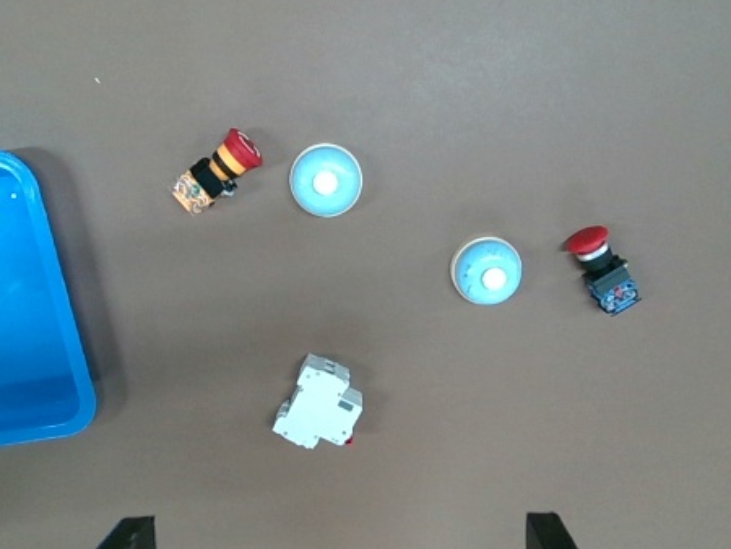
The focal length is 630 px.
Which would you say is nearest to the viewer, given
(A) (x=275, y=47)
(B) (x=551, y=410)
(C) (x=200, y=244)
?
(A) (x=275, y=47)

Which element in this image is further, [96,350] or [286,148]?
[96,350]

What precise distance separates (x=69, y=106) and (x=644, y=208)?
0.519 m

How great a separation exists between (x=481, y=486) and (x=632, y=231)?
0.964 ft

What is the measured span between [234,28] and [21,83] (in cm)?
18.9

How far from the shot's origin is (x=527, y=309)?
1.946 ft

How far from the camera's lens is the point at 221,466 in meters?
0.628

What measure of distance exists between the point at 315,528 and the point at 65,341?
308 mm

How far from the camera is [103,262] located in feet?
1.905

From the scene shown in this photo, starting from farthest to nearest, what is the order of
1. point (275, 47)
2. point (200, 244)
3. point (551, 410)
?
point (551, 410) → point (200, 244) → point (275, 47)

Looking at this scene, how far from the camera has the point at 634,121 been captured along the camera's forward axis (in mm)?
555

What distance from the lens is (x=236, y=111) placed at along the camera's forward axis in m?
0.553

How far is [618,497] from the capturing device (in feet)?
2.094

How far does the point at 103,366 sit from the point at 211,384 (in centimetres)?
10.4

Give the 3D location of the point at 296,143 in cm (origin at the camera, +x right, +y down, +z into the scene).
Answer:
(-6.0, -11.5, 55.9)

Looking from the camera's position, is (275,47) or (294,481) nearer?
(275,47)

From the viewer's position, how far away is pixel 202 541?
0.646 metres

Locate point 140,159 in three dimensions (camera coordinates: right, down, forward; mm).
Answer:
(-198, -100, 561)

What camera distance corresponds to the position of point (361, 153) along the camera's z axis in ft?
1.842

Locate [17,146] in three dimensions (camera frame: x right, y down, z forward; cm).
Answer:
(-30.4, -11.1, 55.8)

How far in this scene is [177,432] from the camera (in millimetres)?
619

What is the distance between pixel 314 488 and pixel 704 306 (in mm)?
424

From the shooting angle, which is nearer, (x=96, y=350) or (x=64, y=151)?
(x=64, y=151)
